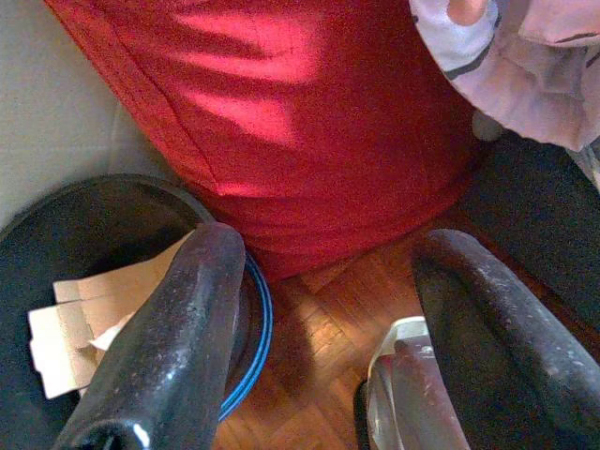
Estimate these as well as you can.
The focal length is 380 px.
Tell me the distance from the viewpoint to point (x=102, y=287).
Answer:
about 48.6 cm
Point (x=593, y=209) from point (x=396, y=197), distance?
Answer:
about 20.6 cm
Are the camera and point (x=128, y=178) separated by more than 21 cm? (yes/no)
Answer:
yes
How long would a straight line from point (x=263, y=357) to point (x=102, y=287) be?
Answer:
about 24.6 cm
